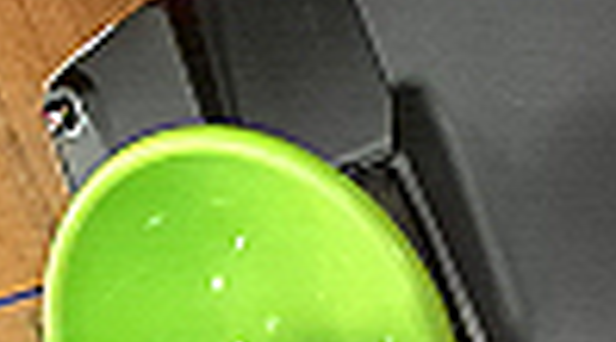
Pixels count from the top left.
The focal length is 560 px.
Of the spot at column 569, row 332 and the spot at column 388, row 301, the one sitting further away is the spot at column 569, row 332.
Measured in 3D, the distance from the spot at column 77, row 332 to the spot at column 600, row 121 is 34.3 cm.
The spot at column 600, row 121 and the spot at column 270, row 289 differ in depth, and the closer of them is the spot at column 270, row 289.
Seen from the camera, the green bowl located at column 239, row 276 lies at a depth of 16.2 cm.
